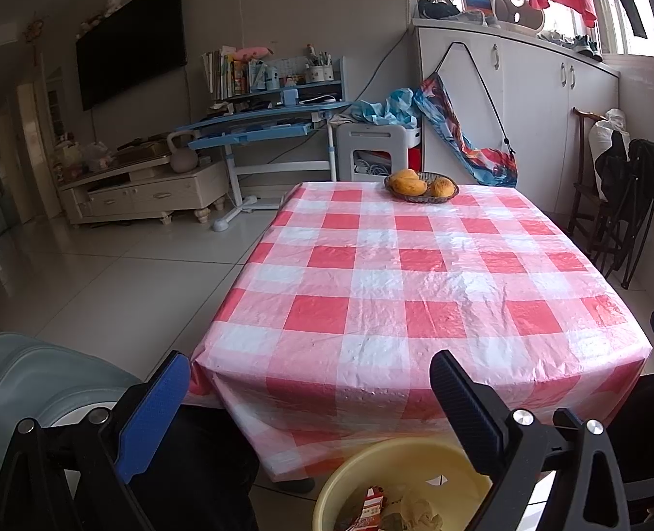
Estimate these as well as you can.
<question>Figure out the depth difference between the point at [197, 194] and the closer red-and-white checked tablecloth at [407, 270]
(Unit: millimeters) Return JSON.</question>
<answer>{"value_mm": 1170}</answer>
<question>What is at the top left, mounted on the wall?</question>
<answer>A black TV.</answer>
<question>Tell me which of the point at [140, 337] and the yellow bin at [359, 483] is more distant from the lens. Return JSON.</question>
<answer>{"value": "point at [140, 337]"}</answer>
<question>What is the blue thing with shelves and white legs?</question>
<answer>A desk.</answer>
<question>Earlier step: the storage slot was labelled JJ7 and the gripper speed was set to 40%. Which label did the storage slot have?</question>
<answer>The storage slot was labelled JJ7.</answer>
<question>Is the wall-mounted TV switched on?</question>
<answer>No, it's off.</answer>
